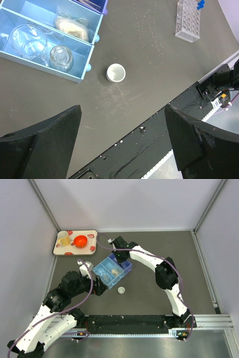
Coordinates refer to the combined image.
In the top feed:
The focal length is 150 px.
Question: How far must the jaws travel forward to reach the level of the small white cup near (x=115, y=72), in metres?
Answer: 0.194

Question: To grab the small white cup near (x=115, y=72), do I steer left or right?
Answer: left

